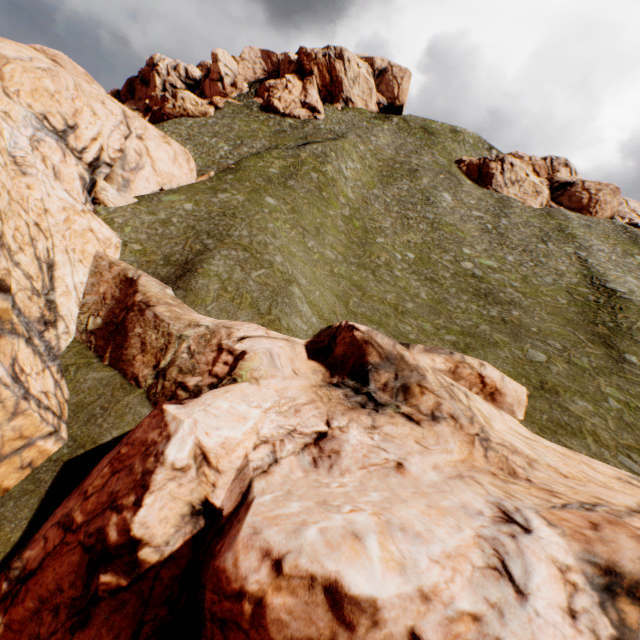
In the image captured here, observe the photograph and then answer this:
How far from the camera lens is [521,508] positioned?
8.04 m

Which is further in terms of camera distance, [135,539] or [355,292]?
[355,292]

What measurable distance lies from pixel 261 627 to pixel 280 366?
33.7 feet

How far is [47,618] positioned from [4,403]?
6.06m

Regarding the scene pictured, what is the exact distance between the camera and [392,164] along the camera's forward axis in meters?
51.4

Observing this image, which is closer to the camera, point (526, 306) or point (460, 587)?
point (460, 587)

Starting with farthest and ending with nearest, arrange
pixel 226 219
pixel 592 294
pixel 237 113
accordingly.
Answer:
pixel 237 113
pixel 592 294
pixel 226 219

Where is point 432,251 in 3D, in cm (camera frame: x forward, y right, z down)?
(3344, 1176, -716)

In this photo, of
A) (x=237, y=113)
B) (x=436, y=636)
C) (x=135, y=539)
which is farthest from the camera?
(x=237, y=113)

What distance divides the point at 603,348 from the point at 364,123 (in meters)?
59.7

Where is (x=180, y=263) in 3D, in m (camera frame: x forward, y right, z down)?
(20.17, -8.79, -3.56)

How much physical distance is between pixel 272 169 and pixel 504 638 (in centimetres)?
3739

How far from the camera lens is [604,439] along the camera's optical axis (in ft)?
52.3

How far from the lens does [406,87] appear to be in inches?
2849

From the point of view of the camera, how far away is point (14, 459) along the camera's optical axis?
413 inches

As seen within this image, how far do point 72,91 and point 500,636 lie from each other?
99.5ft

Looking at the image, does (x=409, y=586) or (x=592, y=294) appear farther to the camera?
(x=592, y=294)

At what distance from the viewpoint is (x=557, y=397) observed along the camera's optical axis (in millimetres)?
18281

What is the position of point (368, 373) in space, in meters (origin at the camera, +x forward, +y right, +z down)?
(14.85, 2.25, 2.48)

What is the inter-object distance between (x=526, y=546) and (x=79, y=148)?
28836 mm

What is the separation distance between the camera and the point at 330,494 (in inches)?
321

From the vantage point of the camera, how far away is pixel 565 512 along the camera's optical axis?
793cm

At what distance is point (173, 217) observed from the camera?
24.0 meters
